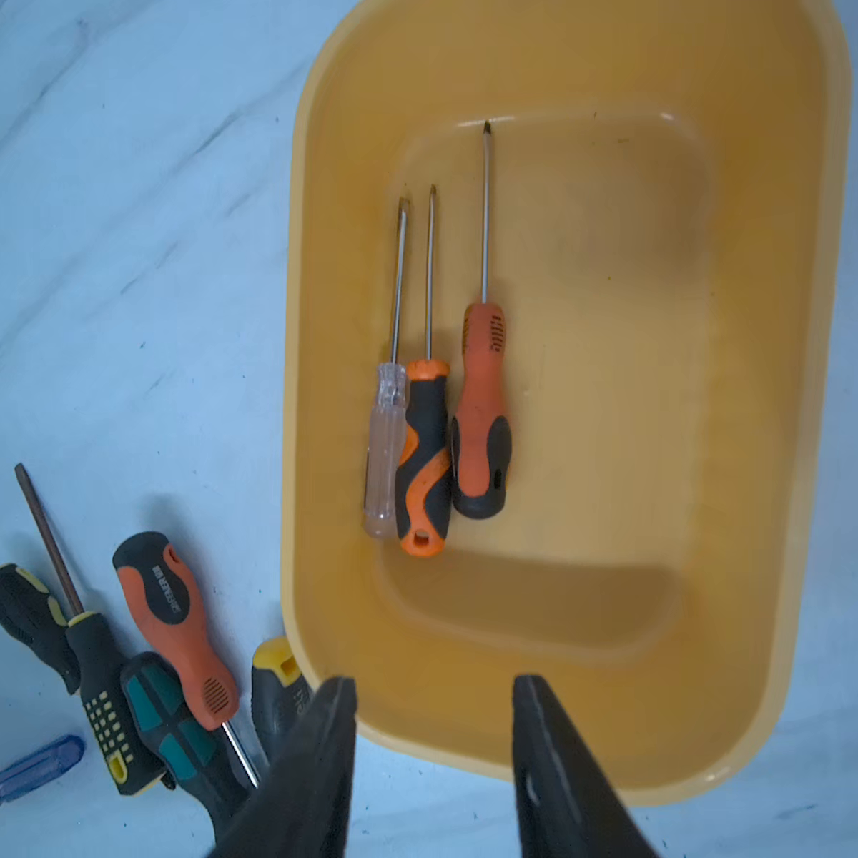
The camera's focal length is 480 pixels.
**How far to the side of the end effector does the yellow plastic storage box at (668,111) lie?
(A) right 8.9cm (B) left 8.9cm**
A

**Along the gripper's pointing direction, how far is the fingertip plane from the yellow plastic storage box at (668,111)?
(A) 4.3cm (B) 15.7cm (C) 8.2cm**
B

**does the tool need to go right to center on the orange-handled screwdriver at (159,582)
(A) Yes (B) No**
B

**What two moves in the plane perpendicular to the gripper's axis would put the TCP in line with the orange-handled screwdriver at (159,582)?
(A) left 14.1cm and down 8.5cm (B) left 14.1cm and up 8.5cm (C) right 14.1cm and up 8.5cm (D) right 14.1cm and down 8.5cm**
A

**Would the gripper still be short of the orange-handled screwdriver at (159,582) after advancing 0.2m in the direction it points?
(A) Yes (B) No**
B

